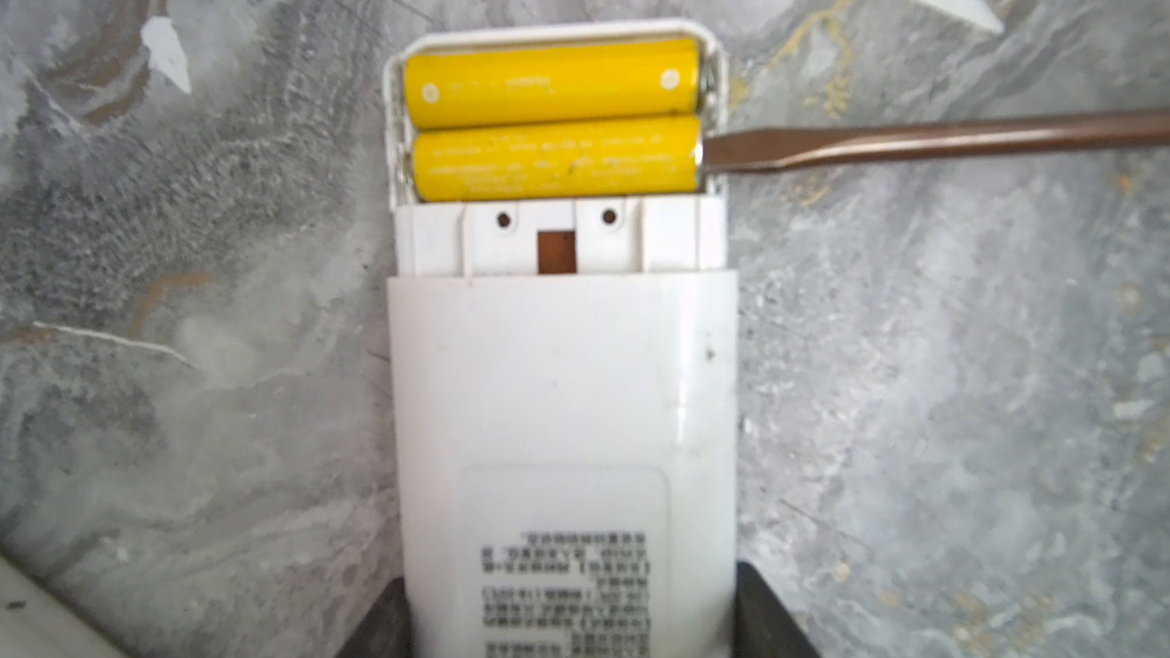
Prompt: Actual length of the yellow cylinder located at (544,85), please. Round it.
Response: 2 in.

